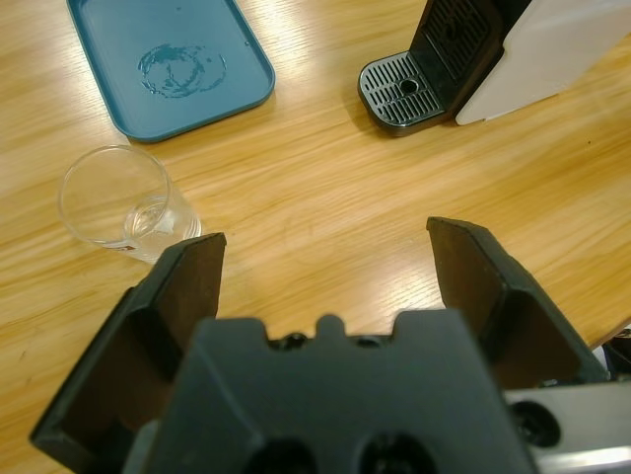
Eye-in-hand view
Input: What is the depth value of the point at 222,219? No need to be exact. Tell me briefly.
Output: The camera is 28 cm from the point at 222,219.
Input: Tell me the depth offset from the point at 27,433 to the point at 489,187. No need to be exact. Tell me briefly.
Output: It's 10 cm farther away.
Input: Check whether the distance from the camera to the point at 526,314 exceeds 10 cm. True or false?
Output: False.
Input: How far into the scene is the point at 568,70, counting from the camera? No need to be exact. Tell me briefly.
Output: Its depth is about 31 cm.
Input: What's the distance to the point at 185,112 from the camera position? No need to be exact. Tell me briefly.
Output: That's 30 cm.
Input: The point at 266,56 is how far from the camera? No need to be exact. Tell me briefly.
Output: Approximately 32 cm.
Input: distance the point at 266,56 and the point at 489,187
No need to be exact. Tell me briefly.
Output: roughly 28 cm
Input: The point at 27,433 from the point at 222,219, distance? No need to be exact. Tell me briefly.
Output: roughly 24 cm
